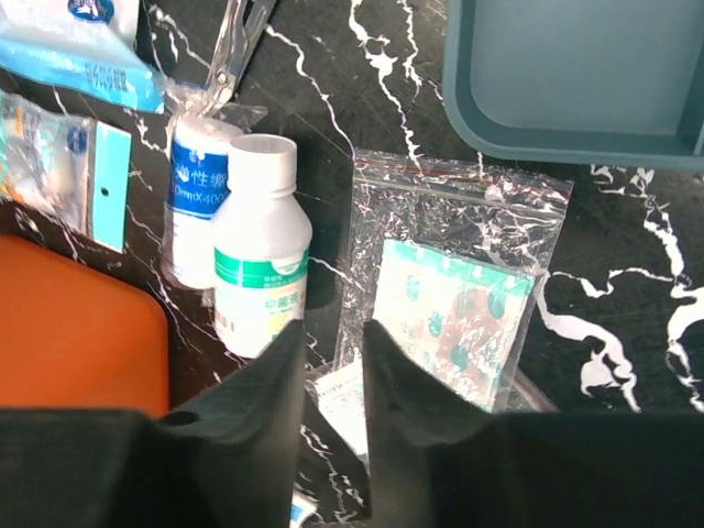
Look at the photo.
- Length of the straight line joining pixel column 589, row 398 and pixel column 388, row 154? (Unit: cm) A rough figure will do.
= 15
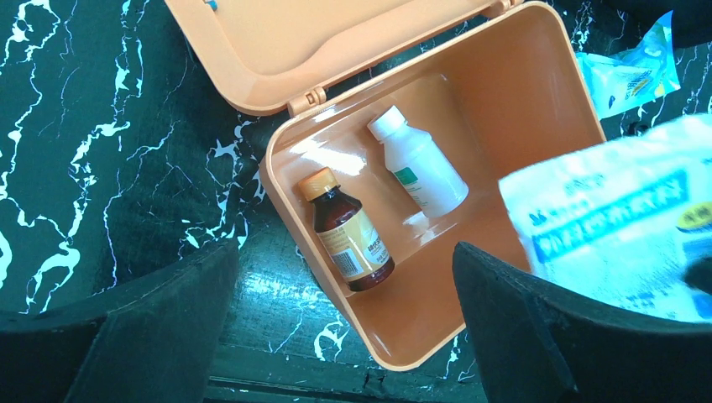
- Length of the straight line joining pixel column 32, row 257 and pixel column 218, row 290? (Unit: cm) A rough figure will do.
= 22
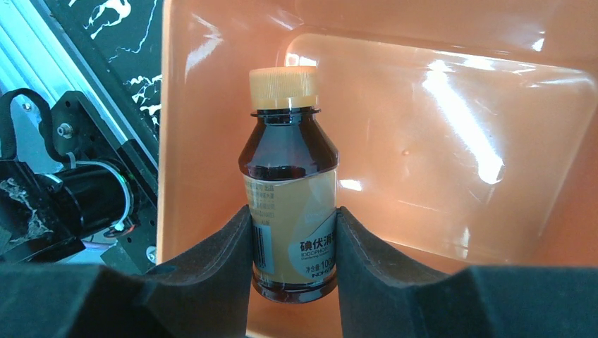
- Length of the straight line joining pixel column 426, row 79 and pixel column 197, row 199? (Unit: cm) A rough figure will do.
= 17
